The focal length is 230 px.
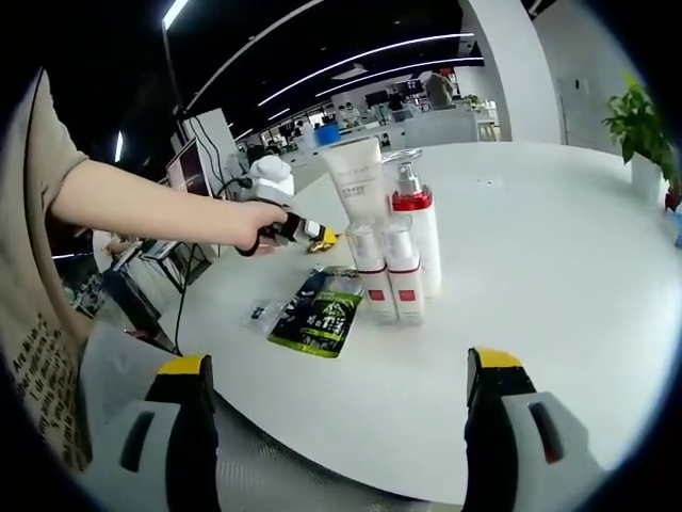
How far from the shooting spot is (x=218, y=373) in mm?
250

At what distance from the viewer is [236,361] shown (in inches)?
10.43

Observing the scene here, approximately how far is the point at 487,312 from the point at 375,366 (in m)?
0.136

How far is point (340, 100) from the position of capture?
15.000 feet

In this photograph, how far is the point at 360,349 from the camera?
0.229 m

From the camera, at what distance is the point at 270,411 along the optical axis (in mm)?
190

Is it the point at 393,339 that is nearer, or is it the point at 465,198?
the point at 393,339

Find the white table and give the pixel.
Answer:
(554,267)

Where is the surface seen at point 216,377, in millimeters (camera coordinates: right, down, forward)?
(-172, 171, 246)

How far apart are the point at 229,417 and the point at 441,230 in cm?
42.0

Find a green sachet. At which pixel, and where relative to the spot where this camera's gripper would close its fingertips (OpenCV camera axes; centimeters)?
(317,312), offset (-4.2, 2.1, 16.7)

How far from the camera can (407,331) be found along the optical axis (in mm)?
228

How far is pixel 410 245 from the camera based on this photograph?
18.0 centimetres

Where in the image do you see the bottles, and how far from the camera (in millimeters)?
(394, 251), 182 millimeters

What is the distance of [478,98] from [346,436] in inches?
221.29

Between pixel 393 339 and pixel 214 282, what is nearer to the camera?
pixel 393 339

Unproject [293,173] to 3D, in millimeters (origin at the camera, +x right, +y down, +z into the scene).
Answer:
(-632, -1120, 2900)

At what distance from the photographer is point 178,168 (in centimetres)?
62.8

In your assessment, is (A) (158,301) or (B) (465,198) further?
(A) (158,301)

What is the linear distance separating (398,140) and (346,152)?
225.6 centimetres
